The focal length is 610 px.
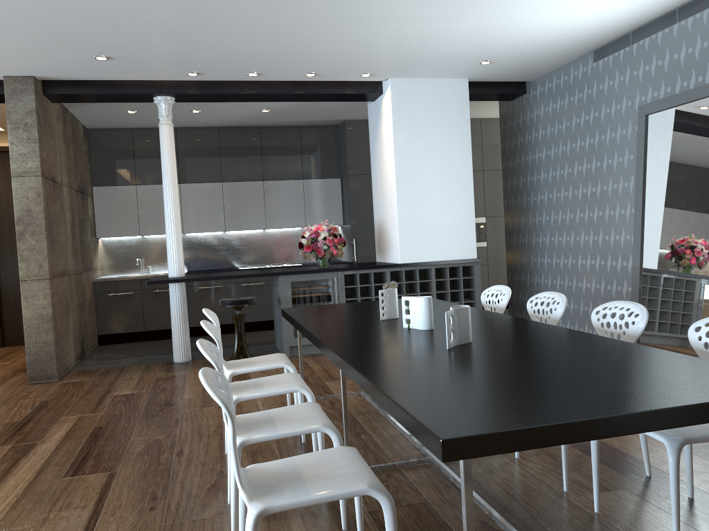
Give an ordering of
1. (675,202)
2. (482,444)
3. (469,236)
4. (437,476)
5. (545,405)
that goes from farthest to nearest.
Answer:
(469,236) > (675,202) > (437,476) > (545,405) > (482,444)

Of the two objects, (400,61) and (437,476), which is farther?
(400,61)

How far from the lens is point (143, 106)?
24.5 ft

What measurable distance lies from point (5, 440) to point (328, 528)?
9.10ft

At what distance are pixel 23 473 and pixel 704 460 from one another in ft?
12.2

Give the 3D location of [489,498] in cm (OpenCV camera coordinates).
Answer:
(63, 108, 285)

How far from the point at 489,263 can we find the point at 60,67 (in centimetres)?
645

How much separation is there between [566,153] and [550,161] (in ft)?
1.09

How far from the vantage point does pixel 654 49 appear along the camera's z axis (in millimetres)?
5353

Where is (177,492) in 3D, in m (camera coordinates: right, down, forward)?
(-0.90, 1.16, 3.13)

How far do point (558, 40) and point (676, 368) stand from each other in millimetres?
4502

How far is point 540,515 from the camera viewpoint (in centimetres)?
265

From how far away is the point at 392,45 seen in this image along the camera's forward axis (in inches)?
223

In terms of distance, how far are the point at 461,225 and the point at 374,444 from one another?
3.84 m

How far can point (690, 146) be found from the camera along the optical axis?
496 cm

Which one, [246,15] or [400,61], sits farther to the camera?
[400,61]

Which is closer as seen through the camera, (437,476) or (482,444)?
(482,444)

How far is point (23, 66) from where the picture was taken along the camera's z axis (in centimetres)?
562

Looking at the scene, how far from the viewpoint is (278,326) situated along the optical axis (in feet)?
23.0

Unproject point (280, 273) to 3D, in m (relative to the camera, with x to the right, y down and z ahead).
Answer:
(-0.79, 0.09, 6.56)

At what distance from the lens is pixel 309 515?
2783mm

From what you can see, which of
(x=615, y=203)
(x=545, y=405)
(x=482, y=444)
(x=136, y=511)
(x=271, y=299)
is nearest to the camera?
(x=482, y=444)

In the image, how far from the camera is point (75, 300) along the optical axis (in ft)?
23.3
